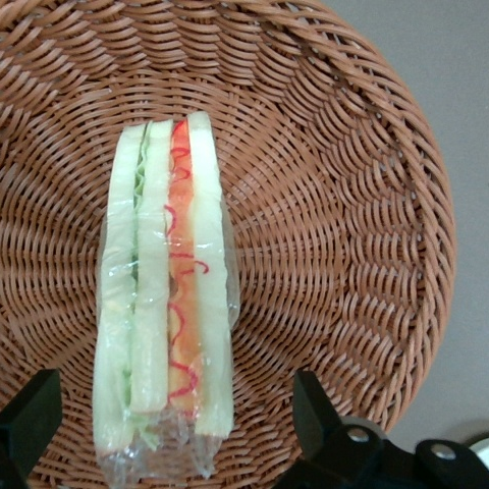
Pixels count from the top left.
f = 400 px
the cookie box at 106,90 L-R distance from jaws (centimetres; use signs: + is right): Not in frame
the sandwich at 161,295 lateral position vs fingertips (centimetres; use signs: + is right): -0.5
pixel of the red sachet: Not visible
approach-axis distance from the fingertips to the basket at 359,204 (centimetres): 6.6
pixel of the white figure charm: Not found
